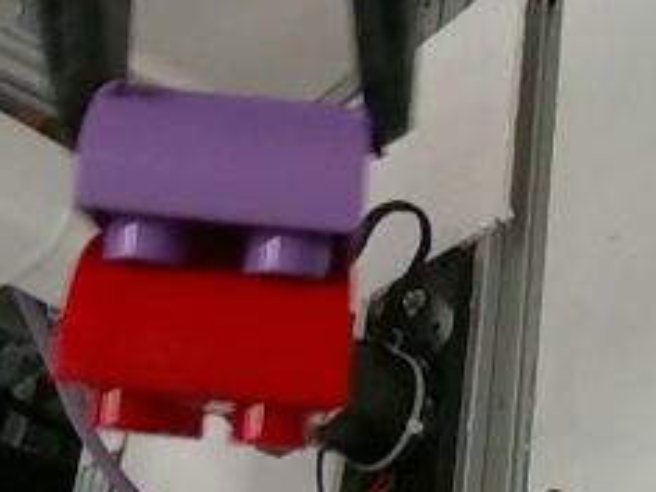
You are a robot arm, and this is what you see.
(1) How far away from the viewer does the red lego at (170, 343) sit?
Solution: 11.6 centimetres.
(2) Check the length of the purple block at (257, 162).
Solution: 3.1 centimetres.
